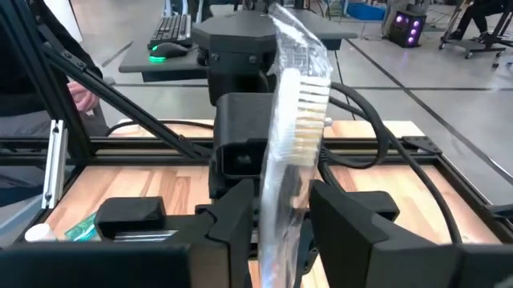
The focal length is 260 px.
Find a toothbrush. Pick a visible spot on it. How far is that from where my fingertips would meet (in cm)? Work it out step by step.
Where the fingertips would meet: pixel (281, 188), depth ≈ 10.9 cm
Toothbrush: pixel (301, 100), depth ≈ 8.4 cm
Forward = object depth − fingertip depth = 8.4 − 10.9 = -2.5 cm
Right of the fingertips ≈ 0.4 cm
Down from the fingertips ≈ -3.3 cm
Straight-line distance = √(forward² + right² + down²) = √((-2.5)² + 0.4² + (-3.3)²) = 4.2 cm
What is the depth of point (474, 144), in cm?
210.4
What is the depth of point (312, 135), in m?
0.087
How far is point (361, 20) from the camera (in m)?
5.296
